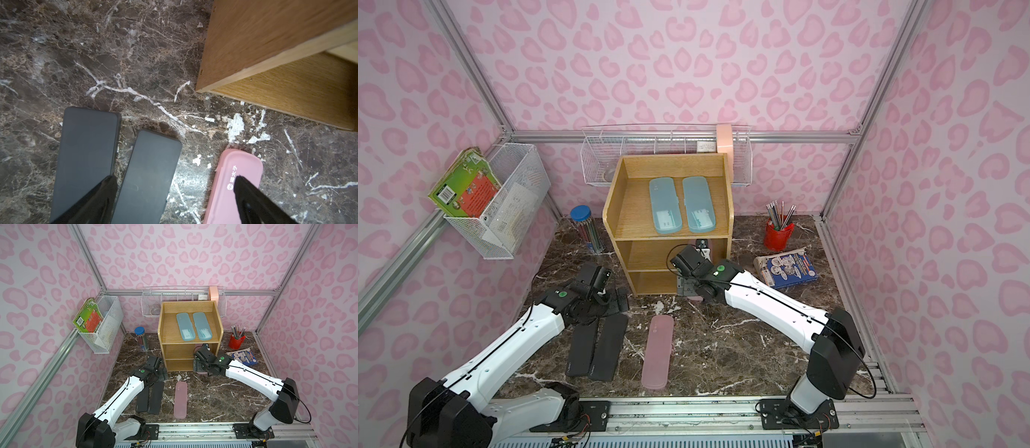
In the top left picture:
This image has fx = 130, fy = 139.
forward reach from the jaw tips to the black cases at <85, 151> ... 64 millimeters
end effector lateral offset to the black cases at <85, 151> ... left 119 millimeters
